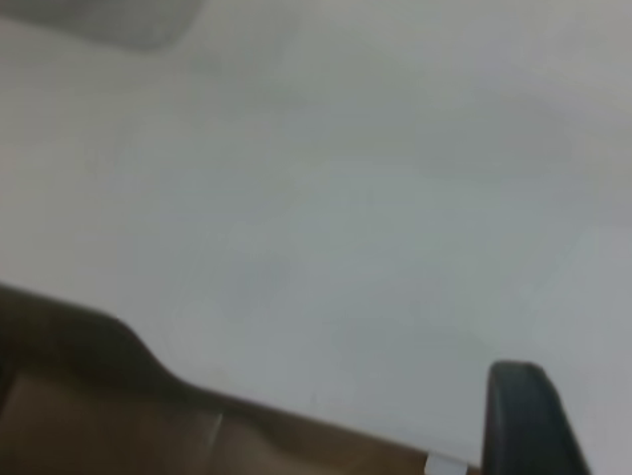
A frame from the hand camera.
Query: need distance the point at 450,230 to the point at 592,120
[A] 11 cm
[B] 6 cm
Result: [A]
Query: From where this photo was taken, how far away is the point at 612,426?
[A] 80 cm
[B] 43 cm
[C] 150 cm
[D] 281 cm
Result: [B]
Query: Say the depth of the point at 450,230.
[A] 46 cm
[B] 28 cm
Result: [A]
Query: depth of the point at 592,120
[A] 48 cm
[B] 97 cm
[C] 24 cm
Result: [A]
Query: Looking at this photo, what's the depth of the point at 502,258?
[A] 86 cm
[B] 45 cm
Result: [B]
